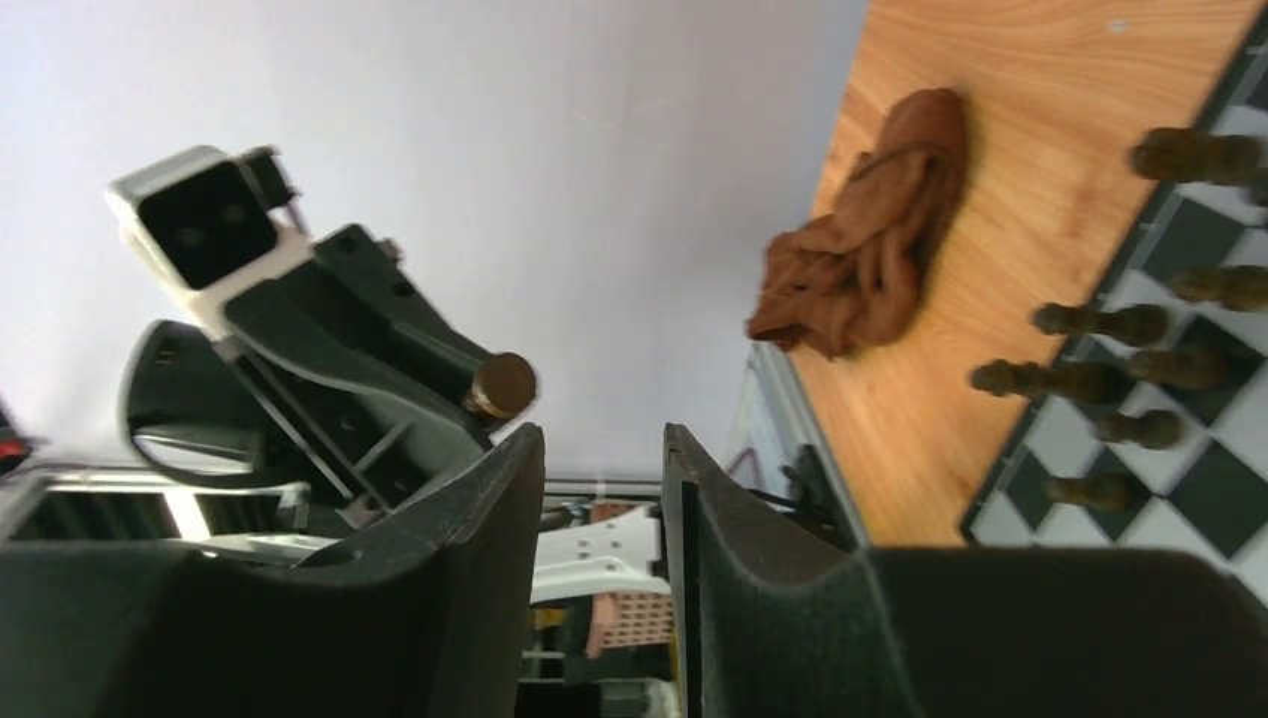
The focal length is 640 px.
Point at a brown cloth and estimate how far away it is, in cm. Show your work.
Location: (847, 265)
Edge pixels: (814, 347), (917, 92)
Apparent size = √((917 − 814)² + (347 − 92)²) = 275 px
Physical size ≈ 21.2 cm
Depth = focal length × physical size ÷ apparent size = 640 × 21.2 ÷ 275 = 49.3 cm
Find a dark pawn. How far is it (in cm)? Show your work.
Location: (1138, 325)
Edge pixels: (1032, 324), (1168, 326)
Apparent size = √((1168 − 1032)² + (326 − 324)²) = 136 px
Physical size ≈ 5.1 cm
Depth = focal length × physical size ÷ apparent size = 640 × 5.1 ÷ 136 = 24.0 cm
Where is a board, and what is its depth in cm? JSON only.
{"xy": [1195, 512], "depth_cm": 22.6}
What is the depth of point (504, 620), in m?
0.10
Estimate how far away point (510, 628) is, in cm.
10.7
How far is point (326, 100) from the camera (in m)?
0.60
